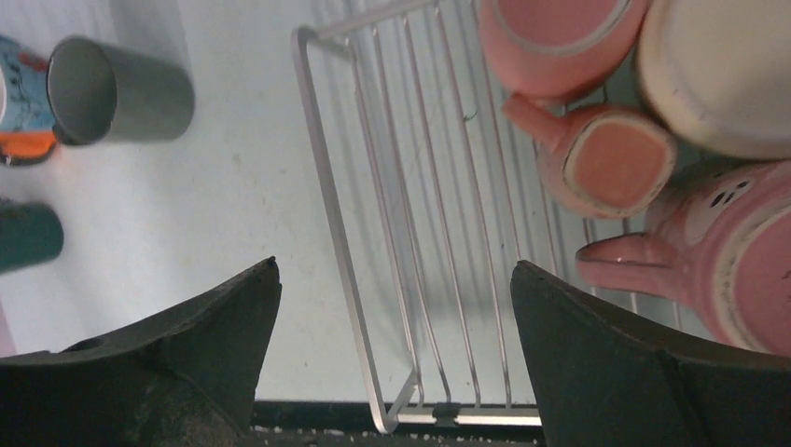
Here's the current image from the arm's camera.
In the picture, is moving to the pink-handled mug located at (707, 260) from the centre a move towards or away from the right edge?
towards

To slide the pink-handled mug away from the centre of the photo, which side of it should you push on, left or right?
left

